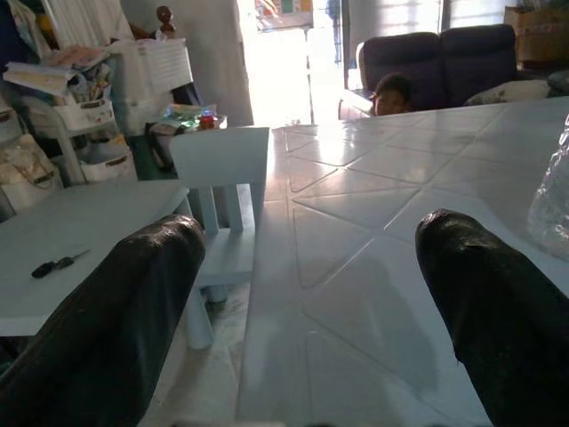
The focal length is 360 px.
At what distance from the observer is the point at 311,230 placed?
0.960 feet

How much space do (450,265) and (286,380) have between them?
0.108 m

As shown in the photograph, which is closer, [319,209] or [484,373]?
[484,373]

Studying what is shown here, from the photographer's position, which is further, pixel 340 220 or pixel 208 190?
pixel 208 190

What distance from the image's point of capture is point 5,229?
102.3cm

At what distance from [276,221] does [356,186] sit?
0.107 metres

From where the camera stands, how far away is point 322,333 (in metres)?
0.187

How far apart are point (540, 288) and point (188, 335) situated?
3.938 ft

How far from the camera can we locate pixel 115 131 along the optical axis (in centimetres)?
148.5

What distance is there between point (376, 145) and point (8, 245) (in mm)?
954

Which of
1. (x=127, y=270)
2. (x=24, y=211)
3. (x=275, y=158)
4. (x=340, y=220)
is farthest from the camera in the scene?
(x=24, y=211)

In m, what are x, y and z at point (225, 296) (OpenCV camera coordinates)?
(-0.226, 0.318, 1.353)

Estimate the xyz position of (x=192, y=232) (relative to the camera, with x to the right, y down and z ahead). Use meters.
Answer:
(-0.026, 0.006, 0.099)

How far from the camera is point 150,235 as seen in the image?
0.279ft

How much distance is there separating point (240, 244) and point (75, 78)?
2.667 feet

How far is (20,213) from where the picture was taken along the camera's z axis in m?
1.129

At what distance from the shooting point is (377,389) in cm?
15.4

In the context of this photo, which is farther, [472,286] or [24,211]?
[24,211]

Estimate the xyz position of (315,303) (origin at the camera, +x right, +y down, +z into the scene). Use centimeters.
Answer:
(1.7, 5.3, 20.9)

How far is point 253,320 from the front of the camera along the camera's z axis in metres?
0.200

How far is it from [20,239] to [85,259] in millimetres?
278

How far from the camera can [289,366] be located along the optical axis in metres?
0.169

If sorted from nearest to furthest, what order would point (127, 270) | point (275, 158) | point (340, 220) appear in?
point (127, 270) < point (340, 220) < point (275, 158)
